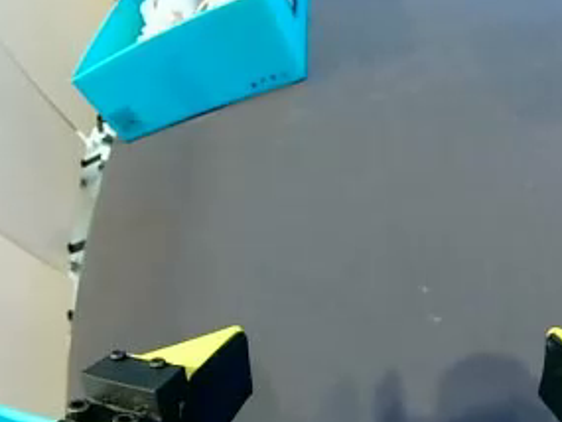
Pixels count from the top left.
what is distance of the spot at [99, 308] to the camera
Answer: About 473 mm
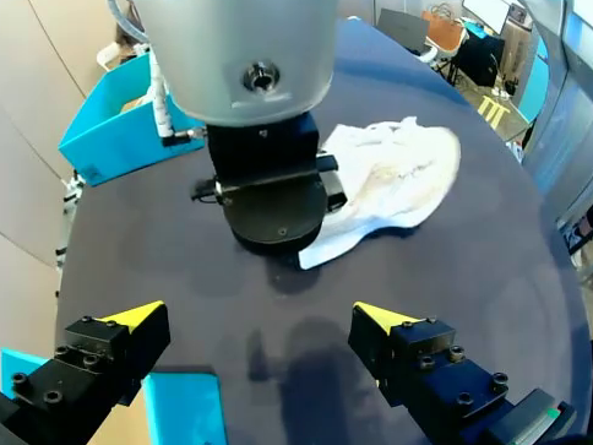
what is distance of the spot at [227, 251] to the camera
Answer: About 359 mm
